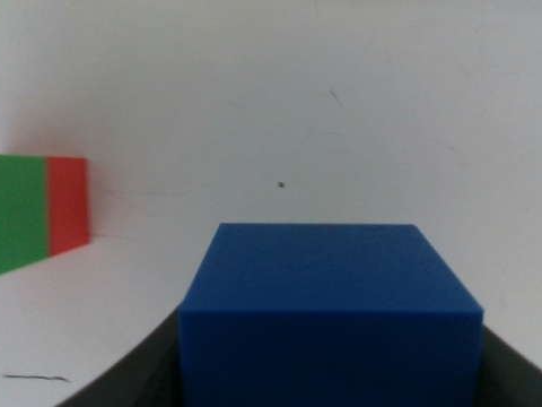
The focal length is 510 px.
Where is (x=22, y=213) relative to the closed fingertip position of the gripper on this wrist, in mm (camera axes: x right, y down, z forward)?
(-119, -27, 108)

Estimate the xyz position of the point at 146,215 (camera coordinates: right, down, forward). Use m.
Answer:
(-0.074, 0.007, 0.309)

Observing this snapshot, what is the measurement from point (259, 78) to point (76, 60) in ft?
0.348

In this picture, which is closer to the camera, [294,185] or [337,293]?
[337,293]

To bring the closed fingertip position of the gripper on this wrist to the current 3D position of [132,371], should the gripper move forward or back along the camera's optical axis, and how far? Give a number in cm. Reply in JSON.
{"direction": "back", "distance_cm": 3.3}

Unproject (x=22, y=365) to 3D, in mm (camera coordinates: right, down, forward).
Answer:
(-149, 97, 315)

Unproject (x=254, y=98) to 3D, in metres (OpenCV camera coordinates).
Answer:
(-0.010, -0.061, 0.301)

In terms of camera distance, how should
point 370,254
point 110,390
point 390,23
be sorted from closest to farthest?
point 110,390, point 370,254, point 390,23

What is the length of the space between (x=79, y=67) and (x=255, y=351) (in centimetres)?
25.2

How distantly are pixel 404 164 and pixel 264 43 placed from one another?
10.8 centimetres

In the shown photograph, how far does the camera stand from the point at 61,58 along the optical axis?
0.301 m

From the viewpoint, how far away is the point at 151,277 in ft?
1.011

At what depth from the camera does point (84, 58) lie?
0.302 m

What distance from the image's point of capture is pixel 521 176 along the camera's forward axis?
0.965 feet

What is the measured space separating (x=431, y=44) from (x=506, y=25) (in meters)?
0.045

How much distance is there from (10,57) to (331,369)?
27.8 centimetres

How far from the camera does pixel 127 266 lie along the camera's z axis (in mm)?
308

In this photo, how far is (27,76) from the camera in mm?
300

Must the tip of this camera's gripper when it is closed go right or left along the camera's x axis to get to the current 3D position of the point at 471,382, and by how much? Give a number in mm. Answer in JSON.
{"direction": "right", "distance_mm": 25}

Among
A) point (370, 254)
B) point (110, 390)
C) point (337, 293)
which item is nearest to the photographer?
point (110, 390)

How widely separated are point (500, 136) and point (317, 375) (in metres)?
0.237

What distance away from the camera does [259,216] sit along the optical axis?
12.05 inches

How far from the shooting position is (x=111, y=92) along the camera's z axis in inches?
12.02

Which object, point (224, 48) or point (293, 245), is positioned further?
point (224, 48)

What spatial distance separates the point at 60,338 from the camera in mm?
313

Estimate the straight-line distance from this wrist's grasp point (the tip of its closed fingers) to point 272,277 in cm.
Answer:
1.8

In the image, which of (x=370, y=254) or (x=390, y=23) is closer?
(x=370, y=254)
